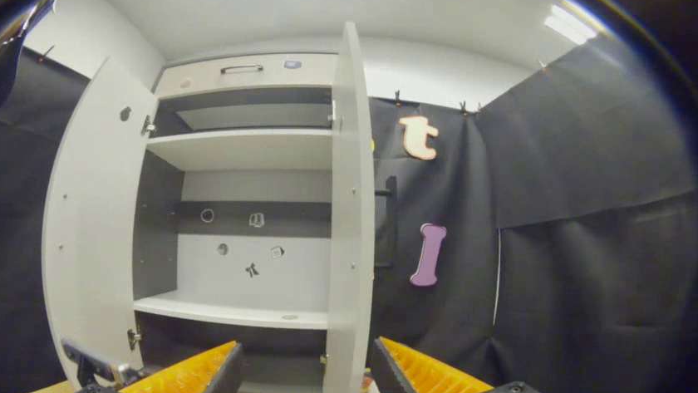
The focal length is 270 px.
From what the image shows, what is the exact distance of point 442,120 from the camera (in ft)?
4.182

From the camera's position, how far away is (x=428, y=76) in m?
1.396

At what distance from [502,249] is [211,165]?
48.78 inches

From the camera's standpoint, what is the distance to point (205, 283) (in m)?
0.722

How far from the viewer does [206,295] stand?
28.06 inches

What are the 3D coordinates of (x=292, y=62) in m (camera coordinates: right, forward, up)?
(-0.127, 0.625, 0.415)

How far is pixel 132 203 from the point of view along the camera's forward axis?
47.1cm

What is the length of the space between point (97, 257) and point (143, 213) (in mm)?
213

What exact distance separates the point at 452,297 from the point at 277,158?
981 millimetres

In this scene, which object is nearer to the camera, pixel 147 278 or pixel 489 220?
pixel 147 278

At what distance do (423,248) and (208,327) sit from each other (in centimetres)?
92.6

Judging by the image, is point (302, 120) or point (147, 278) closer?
point (147, 278)

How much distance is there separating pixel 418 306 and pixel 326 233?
23.68 inches

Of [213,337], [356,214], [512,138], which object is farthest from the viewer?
[512,138]

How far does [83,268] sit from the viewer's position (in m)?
0.289

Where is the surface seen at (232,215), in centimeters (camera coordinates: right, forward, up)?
(-37.0, 78.9, -6.2)

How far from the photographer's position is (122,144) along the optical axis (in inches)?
16.47

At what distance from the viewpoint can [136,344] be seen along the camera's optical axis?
0.404 metres

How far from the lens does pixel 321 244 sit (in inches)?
31.86

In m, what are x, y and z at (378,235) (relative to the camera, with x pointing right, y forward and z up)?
(0.121, 1.061, -0.175)

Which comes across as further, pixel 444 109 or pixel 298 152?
pixel 444 109

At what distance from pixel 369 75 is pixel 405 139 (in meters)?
0.496

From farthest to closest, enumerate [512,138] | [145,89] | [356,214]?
1. [512,138]
2. [145,89]
3. [356,214]
